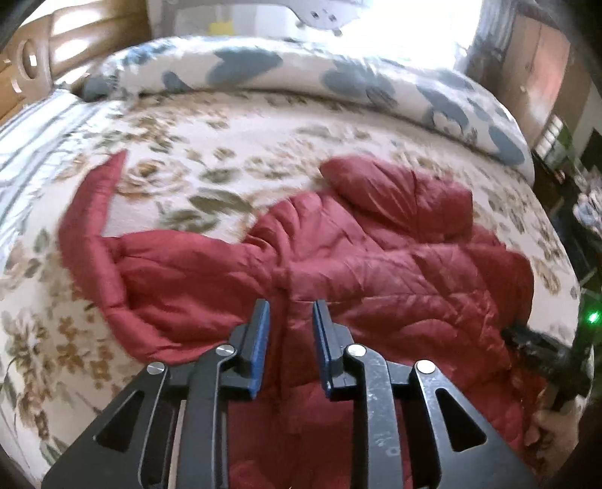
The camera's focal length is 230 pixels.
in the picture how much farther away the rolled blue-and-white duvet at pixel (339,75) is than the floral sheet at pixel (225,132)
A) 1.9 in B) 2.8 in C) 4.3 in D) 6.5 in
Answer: C
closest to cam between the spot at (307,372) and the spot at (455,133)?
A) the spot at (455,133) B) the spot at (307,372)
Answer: B
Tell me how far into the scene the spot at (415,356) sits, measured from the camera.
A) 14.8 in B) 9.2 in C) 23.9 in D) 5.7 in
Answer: D
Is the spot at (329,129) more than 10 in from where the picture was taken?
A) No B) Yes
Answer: B
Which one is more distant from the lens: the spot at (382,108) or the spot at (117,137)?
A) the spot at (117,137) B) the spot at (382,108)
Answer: B
